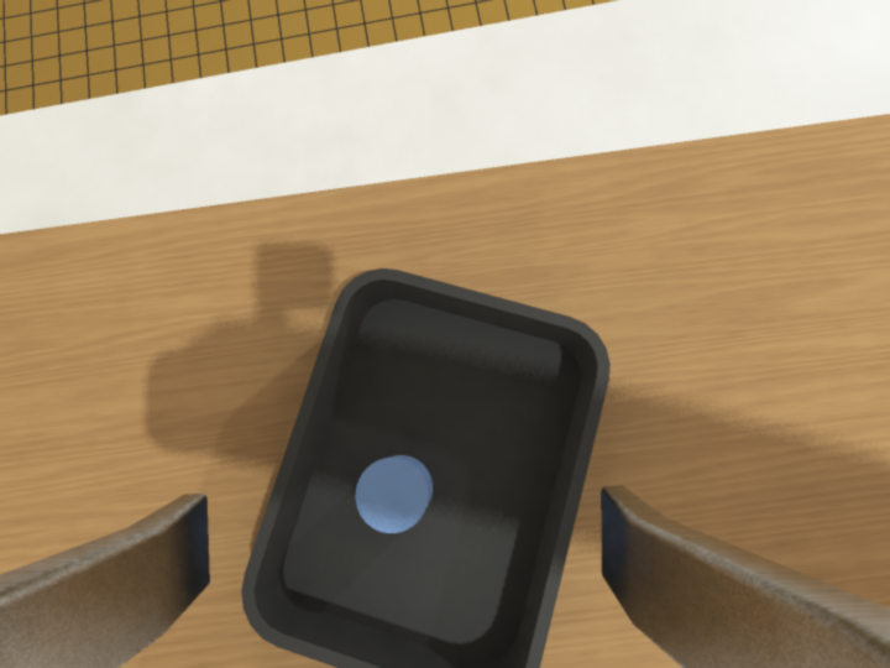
- What's the left-right, up-down, front-back correction to get the jaws on pixel 76,160 (centimeters)? A rough figure will do. Answer in JSON. Positive means right and down and forward.
- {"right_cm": -19, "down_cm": -14, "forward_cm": 18}
- What's the left-right, up-down, front-back correction to get the jaws on pixel 580,612 (centimeters)? A rough figure will do. Answer in JSON. Count right and down and forward as positive.
- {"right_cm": 7, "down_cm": 8, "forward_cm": 11}
- What's the left-right, up-down, front-back correction to get the jaws on pixel 758,192 (centimeters)? A rough figure will do. Answer in JSON. Count right and down and forward as positive.
- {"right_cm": 17, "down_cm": -12, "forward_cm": 15}
- How far should you strafe to line up with the tray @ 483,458 (centimeters)? A rough figure will do. Answer in JSON. Use signs: + is right.
- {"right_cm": 3}
